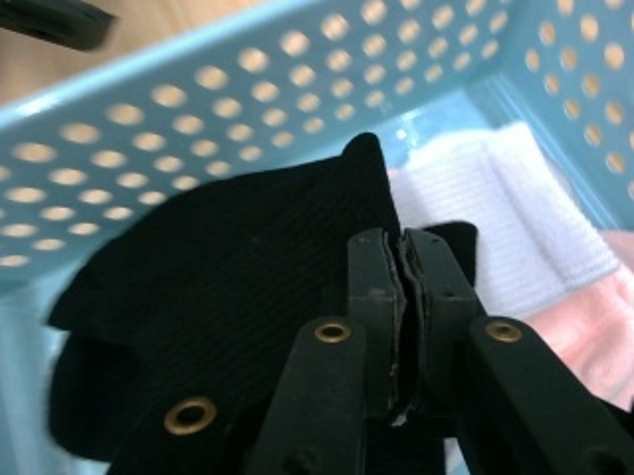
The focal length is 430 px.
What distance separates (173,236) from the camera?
188 millimetres

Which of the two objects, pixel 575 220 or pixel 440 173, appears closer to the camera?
pixel 575 220

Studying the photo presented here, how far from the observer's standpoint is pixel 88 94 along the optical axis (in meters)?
0.13

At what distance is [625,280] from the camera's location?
0.516 feet

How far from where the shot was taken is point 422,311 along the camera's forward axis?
80 mm

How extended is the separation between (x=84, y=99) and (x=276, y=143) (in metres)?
0.07

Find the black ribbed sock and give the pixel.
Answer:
(234, 258)

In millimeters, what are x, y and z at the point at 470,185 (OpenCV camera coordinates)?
(61, -21, 165)

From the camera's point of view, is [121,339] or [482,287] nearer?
[482,287]

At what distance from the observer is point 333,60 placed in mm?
160

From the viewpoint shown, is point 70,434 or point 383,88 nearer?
point 70,434

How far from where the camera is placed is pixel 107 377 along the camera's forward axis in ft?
0.57

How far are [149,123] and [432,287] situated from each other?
0.12 meters

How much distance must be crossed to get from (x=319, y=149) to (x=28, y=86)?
0.17 meters

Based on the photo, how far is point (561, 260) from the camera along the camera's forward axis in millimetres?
147

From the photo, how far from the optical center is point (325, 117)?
0.19 metres

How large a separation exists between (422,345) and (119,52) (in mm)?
247

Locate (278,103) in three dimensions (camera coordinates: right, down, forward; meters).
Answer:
(-0.015, -0.052, 0.168)
